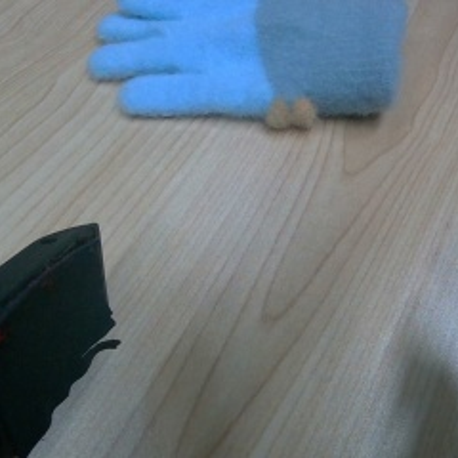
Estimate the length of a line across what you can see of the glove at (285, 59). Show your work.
Actual size ≈ 12.6 cm
Edges: (90, 59), (401, 59)
Size in pixels = 401 − 90 = 311 px
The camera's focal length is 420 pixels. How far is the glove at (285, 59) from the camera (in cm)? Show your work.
Distance = focal length × actual size ÷ size in pixels = 420 × 12.6 ÷ 311 = 17.0 cm
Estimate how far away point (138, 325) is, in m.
0.118
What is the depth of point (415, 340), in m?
0.112
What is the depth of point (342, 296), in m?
0.120
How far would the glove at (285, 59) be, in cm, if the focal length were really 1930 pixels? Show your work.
Distance = focal length × actual size ÷ size in pixels = 1930 × 12.6 ÷ 311 = 78.2 cm
